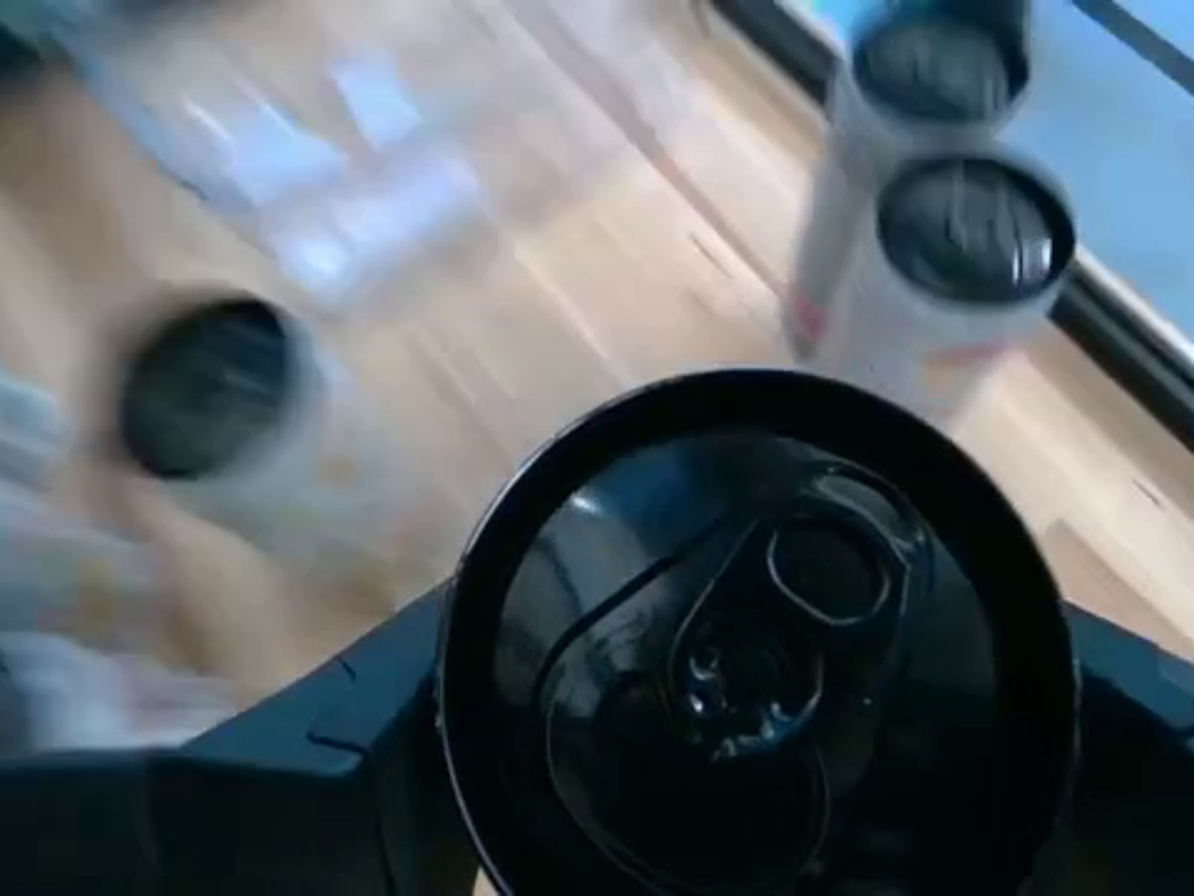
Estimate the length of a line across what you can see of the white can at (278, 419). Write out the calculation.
Actual size ≈ 5.6 cm
Endpoints: (219, 524), (322, 344)
Size in the image = √((322 - 219)² + (524 - 344)²) = 207 px
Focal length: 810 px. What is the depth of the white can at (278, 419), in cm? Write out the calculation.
Depth = focal length · actual size / size in the image = 810 · 5.6 / 207 = 21.9 cm
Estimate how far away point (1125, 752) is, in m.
0.065
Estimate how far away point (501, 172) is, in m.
0.426
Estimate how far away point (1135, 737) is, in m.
0.064
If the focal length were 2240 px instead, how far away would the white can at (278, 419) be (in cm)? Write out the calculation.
Depth = focal length · actual size / size in the image = 2240 · 5.6 / 207 = 60.6 cm
